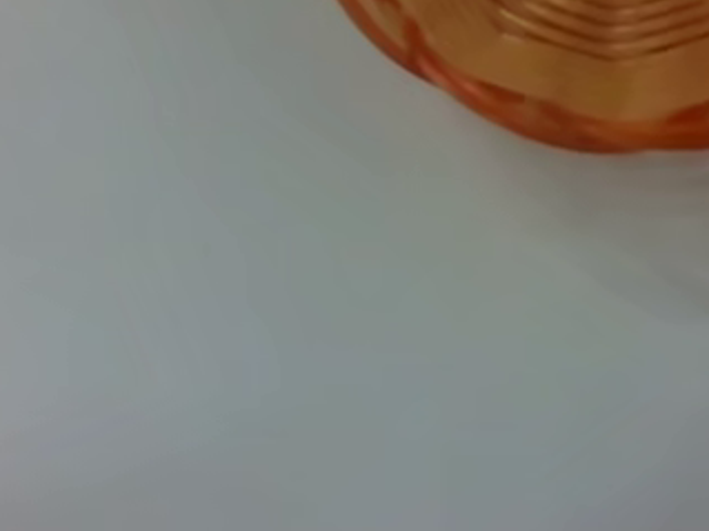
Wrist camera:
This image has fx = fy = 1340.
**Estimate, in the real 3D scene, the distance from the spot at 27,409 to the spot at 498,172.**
9.6 cm

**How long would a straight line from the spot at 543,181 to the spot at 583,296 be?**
2.2 cm

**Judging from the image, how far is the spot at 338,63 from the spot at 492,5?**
3.2 cm

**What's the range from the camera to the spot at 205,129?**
25.5 cm

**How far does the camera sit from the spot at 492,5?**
23.9 cm

